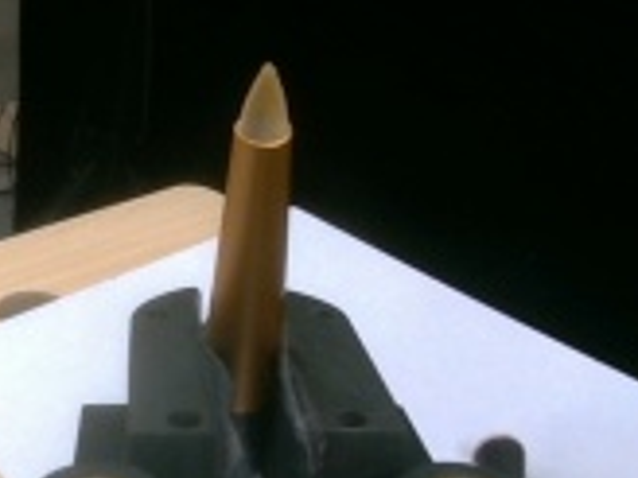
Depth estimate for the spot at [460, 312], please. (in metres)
0.60 m.
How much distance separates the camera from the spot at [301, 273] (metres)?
0.59 m.
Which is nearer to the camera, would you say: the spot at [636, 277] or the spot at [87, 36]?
The spot at [636, 277].
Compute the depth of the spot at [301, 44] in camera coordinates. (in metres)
1.30 m.
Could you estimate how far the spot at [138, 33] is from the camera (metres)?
1.48 m.
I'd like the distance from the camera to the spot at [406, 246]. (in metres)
1.27 m.
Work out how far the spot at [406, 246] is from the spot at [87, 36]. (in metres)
0.65 m.
